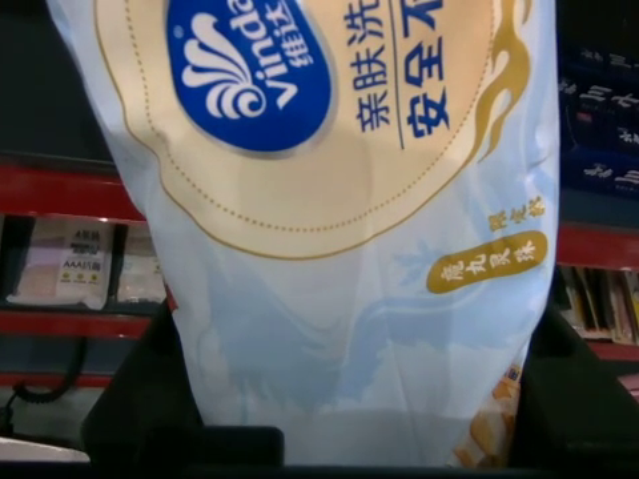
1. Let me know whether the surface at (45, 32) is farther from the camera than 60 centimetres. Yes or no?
No.
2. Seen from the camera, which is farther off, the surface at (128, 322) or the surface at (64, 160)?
The surface at (128, 322).
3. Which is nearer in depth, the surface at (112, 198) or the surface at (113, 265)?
The surface at (112, 198).
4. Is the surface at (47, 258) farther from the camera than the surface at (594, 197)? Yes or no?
Yes.
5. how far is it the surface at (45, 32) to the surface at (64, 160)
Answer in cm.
11 centimetres.
